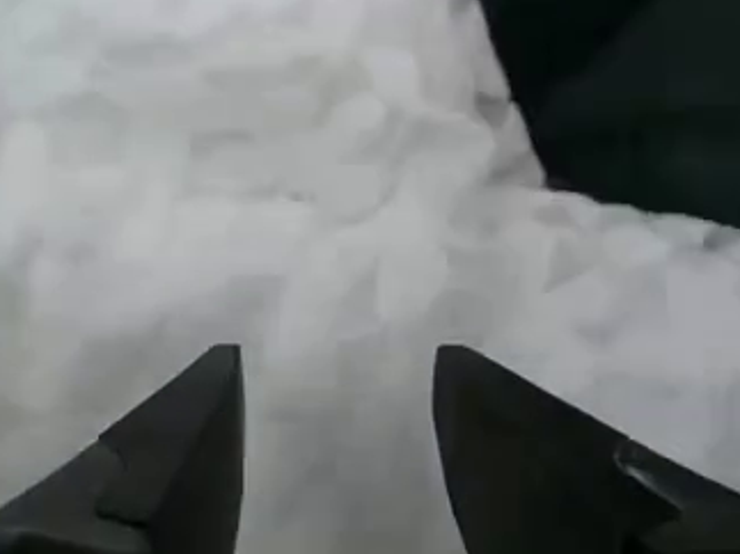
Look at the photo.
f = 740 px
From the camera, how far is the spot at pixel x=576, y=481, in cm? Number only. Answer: 7.1
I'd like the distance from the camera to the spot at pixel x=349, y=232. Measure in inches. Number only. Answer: 5.6
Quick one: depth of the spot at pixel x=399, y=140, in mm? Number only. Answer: 148
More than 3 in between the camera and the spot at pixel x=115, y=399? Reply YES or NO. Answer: YES
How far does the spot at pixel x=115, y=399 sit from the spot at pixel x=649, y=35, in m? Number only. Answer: 0.162
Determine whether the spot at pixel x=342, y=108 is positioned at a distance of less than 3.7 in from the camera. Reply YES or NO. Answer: NO
